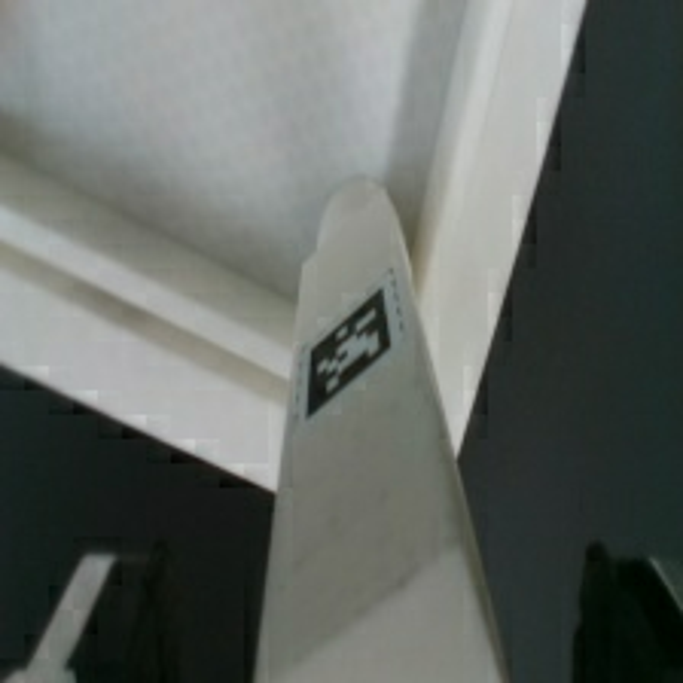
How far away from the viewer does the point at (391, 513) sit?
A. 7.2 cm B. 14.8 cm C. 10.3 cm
A

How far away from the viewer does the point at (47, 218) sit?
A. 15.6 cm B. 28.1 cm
A

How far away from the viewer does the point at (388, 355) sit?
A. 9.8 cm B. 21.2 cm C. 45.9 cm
A

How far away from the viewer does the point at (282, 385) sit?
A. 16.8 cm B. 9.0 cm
A

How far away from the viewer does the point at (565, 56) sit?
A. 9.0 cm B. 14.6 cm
B

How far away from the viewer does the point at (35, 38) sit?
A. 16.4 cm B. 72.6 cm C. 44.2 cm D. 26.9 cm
A

